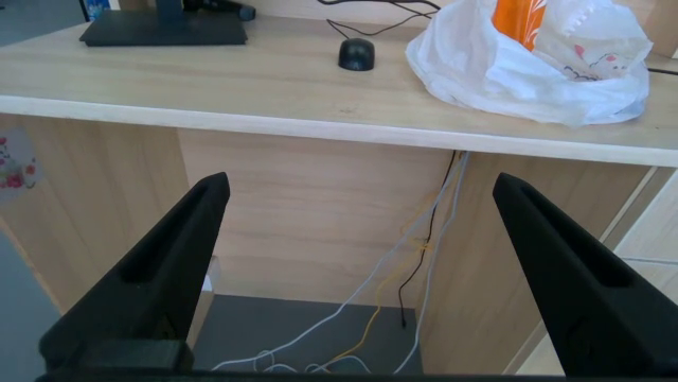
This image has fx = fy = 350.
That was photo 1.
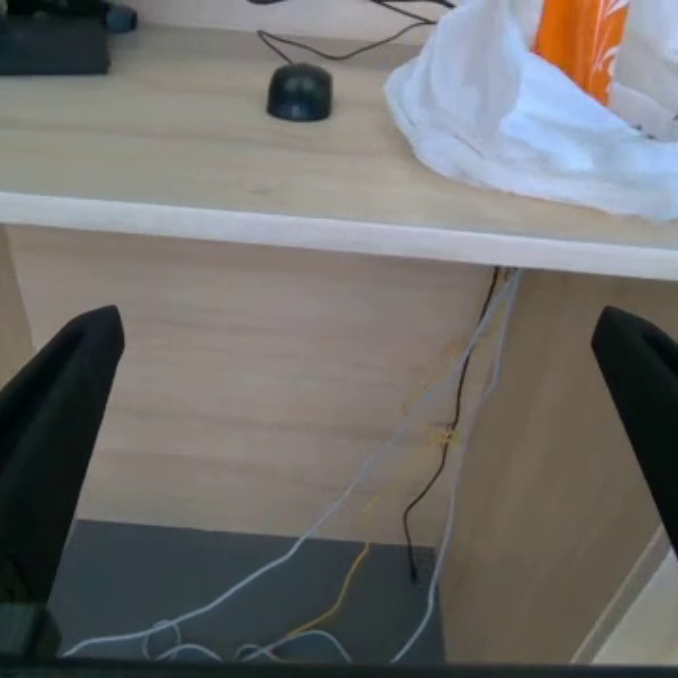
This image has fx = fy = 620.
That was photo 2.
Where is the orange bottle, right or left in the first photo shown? right
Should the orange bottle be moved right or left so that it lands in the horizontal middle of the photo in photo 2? left
